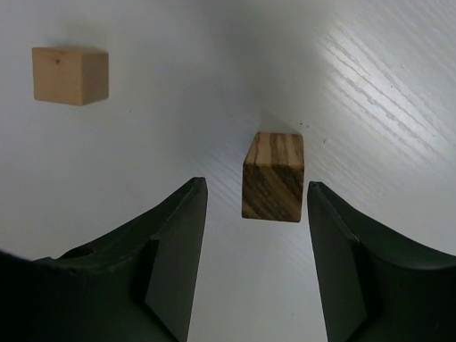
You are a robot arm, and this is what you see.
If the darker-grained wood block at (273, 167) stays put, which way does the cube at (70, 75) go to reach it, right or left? right
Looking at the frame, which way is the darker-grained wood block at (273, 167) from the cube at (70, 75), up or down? down
